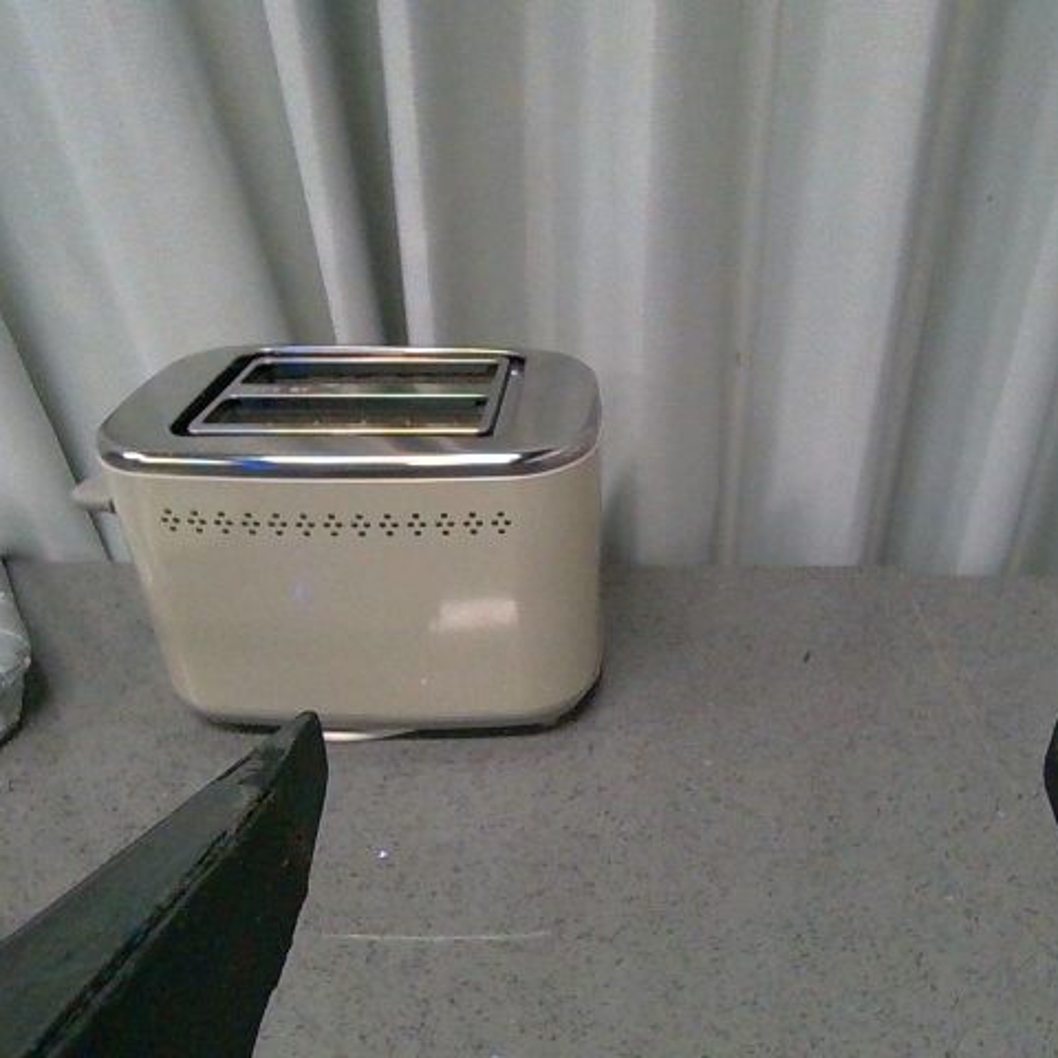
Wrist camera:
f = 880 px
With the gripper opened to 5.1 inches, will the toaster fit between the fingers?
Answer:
no
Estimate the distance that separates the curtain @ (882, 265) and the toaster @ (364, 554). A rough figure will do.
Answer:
about 14 inches
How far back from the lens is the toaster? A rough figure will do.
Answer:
about 17 inches
